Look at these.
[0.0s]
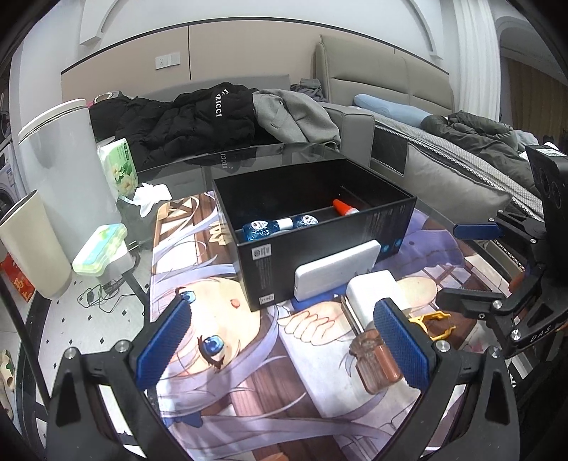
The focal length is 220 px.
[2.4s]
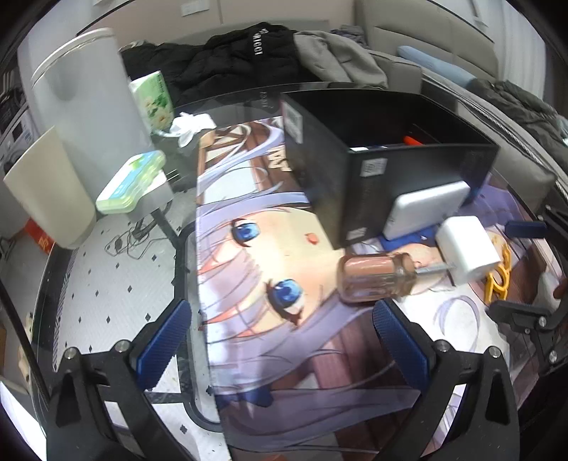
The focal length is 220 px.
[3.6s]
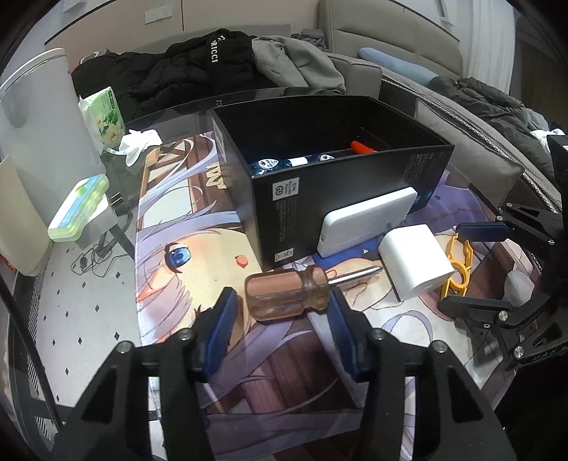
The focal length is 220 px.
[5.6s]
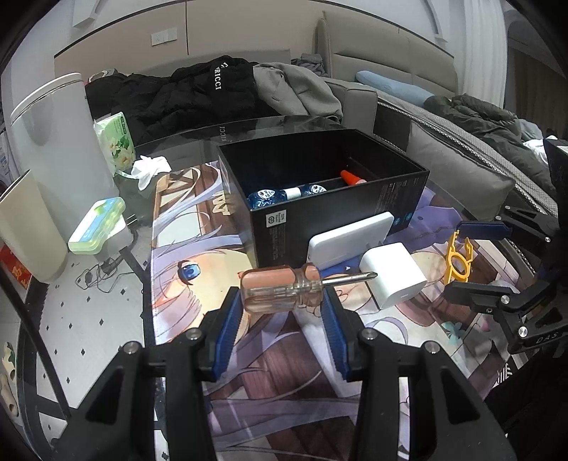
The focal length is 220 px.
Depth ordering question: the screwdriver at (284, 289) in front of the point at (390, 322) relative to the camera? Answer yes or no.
Yes
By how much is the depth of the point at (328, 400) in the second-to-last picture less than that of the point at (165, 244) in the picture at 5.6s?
11.2 centimetres
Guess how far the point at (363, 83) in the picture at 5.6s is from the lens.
~111.4 centimetres
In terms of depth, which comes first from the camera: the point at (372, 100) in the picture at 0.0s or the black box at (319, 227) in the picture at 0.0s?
The black box at (319, 227) in the picture at 0.0s
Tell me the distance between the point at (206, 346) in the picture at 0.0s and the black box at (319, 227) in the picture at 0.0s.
~12.5 centimetres
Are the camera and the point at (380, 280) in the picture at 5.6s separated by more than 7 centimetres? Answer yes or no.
Yes
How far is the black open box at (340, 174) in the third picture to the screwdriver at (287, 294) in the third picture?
~6.6 centimetres
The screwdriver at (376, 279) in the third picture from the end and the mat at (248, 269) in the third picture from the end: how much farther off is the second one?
~3.6 centimetres
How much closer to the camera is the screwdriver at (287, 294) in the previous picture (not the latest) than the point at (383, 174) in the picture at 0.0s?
93.2 centimetres
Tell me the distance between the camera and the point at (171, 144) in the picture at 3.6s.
~27.0 centimetres
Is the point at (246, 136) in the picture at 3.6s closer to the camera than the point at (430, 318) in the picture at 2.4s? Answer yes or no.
No
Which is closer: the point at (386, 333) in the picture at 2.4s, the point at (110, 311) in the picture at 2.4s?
The point at (386, 333) in the picture at 2.4s
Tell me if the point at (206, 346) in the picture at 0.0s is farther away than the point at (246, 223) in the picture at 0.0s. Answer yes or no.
No
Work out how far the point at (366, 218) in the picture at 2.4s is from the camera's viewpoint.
~12.6 centimetres
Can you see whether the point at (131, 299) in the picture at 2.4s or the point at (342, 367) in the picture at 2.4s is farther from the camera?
The point at (131, 299) in the picture at 2.4s
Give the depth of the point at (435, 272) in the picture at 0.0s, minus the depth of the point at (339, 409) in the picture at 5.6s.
10.1 centimetres
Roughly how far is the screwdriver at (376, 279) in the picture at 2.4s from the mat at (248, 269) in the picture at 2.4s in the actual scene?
~7.9 centimetres
